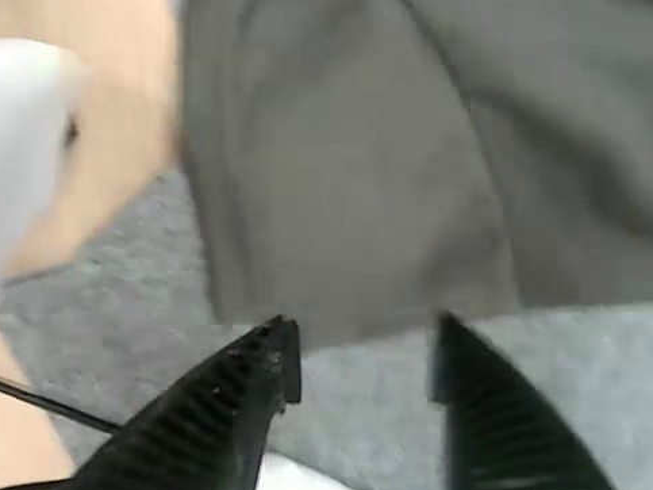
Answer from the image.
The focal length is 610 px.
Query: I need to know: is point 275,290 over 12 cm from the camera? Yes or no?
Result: Yes.
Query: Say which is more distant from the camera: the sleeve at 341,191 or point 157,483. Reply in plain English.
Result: Of the sleeve at 341,191 and point 157,483, the one farther from the camera is the sleeve at 341,191.
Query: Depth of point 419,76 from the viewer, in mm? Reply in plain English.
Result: Relative to the camera, point 419,76 sits at a depth of 180 mm.
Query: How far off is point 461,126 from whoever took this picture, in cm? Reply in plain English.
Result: The depth of point 461,126 is 18.9 cm.
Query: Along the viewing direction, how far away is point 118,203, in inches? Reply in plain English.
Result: Seen from the camera, point 118,203 lies at a depth of 7.5 in.
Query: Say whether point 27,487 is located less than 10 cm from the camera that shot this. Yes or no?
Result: No.
